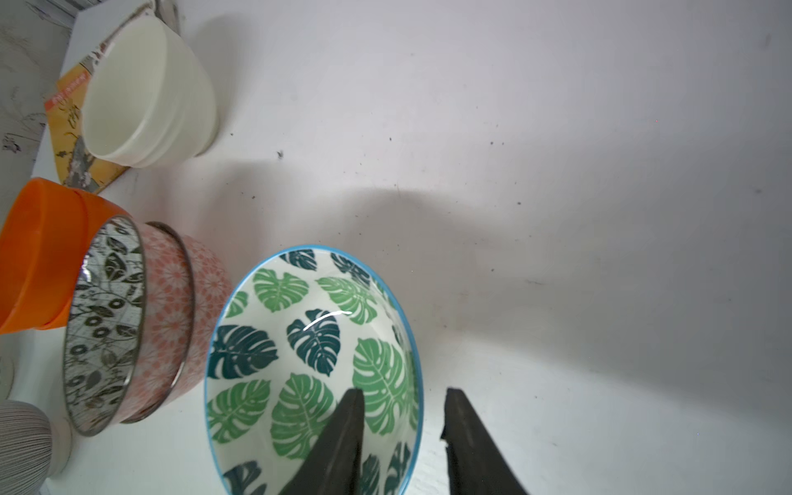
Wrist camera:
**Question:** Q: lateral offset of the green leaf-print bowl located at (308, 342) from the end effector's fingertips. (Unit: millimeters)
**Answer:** left: 57 millimeters

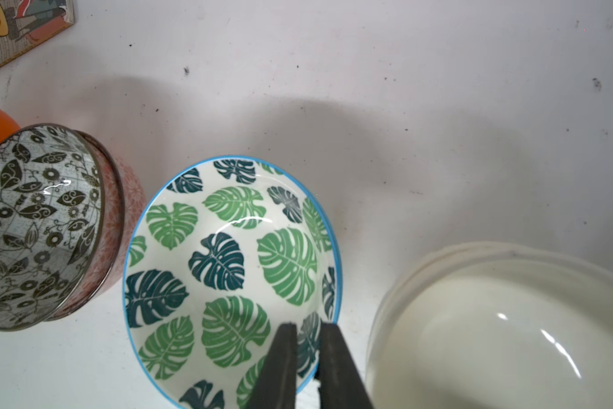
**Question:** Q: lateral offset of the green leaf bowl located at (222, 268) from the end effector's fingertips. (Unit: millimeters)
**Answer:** left: 55 millimeters

